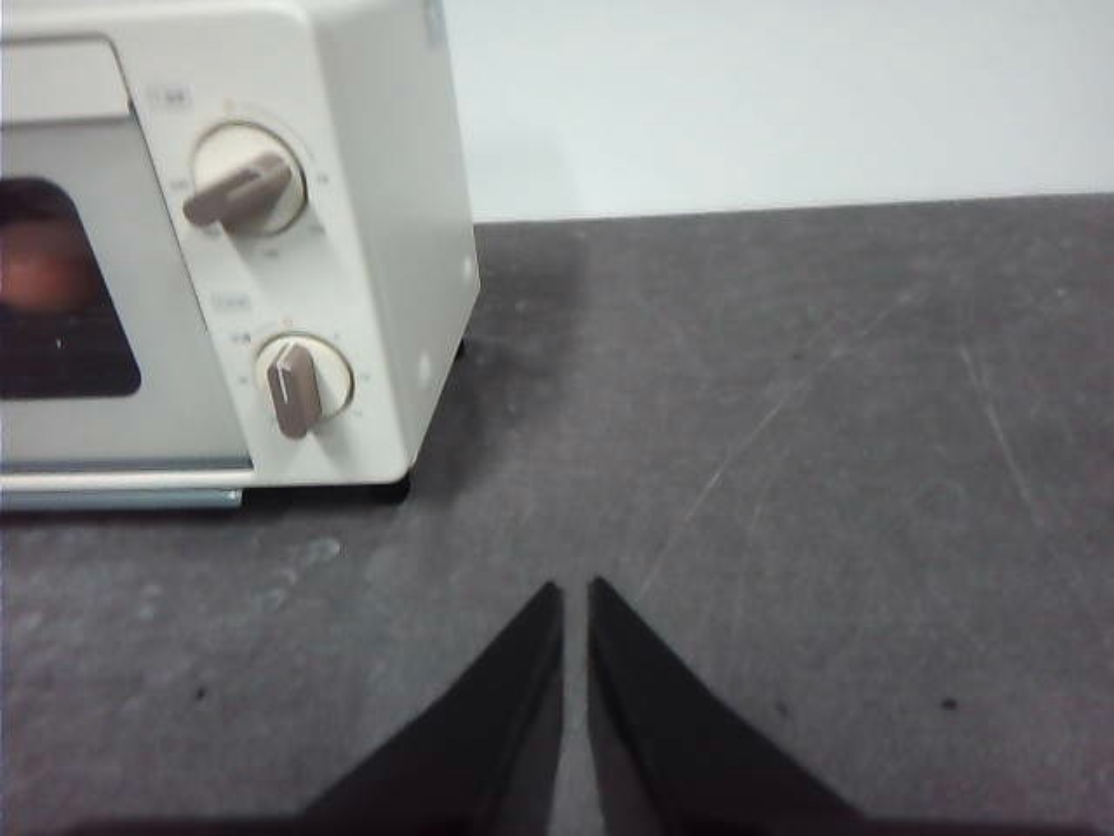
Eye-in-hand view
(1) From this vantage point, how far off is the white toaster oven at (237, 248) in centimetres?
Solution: Around 27.2 centimeters.
